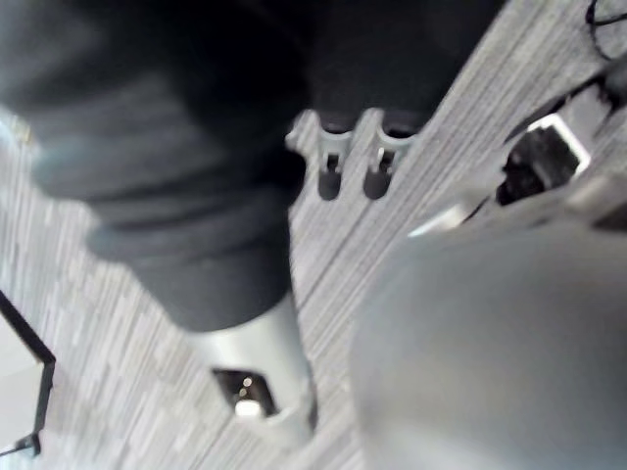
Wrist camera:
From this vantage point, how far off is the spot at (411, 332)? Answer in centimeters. About 7.8 cm.
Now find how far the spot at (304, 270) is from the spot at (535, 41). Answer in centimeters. About 56.2 cm.
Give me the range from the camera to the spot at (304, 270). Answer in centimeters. About 69.5 cm.
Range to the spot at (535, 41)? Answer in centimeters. About 45.2 cm.
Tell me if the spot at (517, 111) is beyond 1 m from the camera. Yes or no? No.
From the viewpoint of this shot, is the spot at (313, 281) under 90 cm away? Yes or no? Yes.
